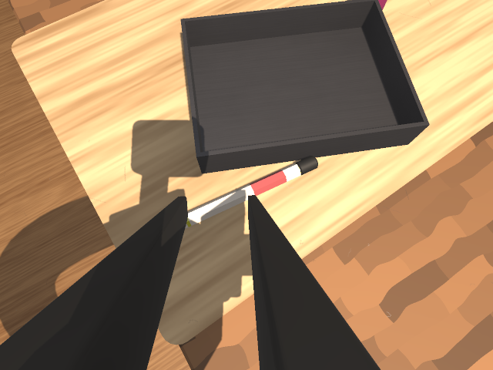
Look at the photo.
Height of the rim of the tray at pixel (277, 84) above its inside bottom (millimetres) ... 22 millimeters
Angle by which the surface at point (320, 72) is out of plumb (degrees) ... 90°
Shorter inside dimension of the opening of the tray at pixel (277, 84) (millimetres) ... 96 millimeters
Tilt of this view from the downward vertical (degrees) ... 20°
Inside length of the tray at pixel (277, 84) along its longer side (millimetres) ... 130 millimeters
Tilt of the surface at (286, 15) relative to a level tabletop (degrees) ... 90°
